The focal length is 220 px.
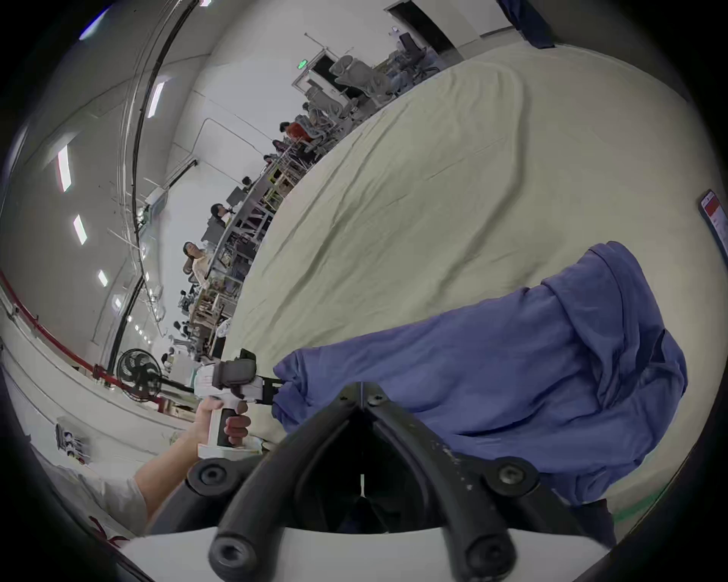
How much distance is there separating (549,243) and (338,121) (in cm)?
413.5

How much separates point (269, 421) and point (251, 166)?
29.146 feet

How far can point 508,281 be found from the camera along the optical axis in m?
0.184

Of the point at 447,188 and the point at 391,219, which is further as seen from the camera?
the point at 391,219

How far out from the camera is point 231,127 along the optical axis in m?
5.059

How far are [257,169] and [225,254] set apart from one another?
21.479 feet

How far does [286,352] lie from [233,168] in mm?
9223

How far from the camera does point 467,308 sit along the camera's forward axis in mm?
197

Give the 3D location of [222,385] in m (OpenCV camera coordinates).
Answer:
(-0.229, 0.152, 0.279)

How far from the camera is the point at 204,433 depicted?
0.881 feet

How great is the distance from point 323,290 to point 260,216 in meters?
1.690

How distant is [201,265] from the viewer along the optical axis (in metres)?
1.933

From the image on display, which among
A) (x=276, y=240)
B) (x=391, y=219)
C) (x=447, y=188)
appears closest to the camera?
(x=447, y=188)

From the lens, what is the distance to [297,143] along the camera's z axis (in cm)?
380.8

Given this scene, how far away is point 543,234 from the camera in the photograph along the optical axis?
6.65 inches

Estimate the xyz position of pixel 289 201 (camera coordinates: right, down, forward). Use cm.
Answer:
(-48.6, -58.7, 126.3)

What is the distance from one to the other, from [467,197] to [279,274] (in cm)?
59.3

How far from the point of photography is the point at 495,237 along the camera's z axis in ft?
0.697

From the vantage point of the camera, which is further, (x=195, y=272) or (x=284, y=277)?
(x=195, y=272)

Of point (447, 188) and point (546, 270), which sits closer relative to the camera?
point (546, 270)

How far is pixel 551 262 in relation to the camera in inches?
6.14

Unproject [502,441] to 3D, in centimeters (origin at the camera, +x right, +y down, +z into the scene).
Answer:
(8.7, 9.5, 9.5)

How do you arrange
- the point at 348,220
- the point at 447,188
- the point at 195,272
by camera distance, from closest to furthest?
the point at 447,188 < the point at 348,220 < the point at 195,272
